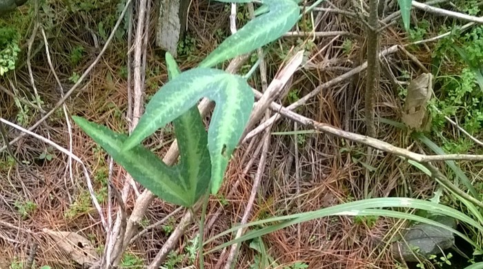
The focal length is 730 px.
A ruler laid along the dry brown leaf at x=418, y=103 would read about 5.6 centimetres.
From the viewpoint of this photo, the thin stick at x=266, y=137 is 71.4 centimetres away.
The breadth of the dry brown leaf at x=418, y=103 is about 2.1 centimetres.
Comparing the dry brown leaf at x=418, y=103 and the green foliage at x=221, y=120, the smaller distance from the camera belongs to the green foliage.
